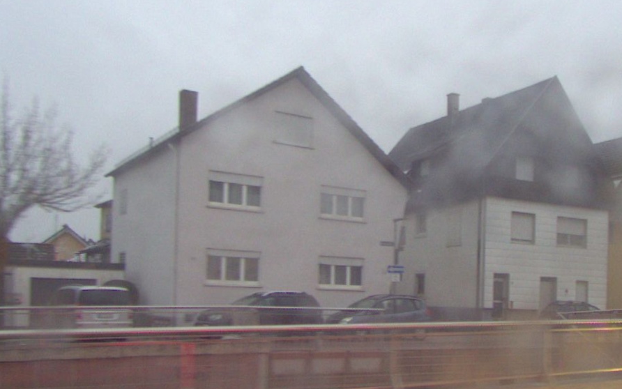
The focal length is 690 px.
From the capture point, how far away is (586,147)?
3641cm

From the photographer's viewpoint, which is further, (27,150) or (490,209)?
(490,209)

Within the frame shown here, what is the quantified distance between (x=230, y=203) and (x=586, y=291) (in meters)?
20.9

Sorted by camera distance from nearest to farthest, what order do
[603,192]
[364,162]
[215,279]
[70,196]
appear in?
[70,196] → [215,279] → [364,162] → [603,192]

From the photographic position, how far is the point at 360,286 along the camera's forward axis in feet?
94.3

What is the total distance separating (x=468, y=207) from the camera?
3442 cm

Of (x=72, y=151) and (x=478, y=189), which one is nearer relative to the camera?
(x=72, y=151)

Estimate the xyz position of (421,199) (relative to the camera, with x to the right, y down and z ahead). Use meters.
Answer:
(6.17, 0.30, 38.12)

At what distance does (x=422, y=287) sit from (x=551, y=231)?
24.4 ft

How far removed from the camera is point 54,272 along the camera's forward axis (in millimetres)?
27397

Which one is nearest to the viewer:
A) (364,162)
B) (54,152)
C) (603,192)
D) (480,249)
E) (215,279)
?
(54,152)

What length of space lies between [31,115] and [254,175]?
11722mm

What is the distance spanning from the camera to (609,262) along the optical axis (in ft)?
135

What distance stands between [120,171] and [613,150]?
32394mm

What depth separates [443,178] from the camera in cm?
3599

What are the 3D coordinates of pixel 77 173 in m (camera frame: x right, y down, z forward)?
(-5.12, -0.41, 15.73)

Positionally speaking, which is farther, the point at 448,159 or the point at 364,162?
the point at 448,159

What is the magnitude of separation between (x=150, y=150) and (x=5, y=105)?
39.9 feet

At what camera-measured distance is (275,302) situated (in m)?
16.2

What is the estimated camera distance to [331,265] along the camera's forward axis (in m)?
28.3

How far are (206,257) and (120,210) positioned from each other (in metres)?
7.86

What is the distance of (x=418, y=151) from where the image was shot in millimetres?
38679

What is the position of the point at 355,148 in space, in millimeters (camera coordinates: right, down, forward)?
(1931, -1830, 29275)
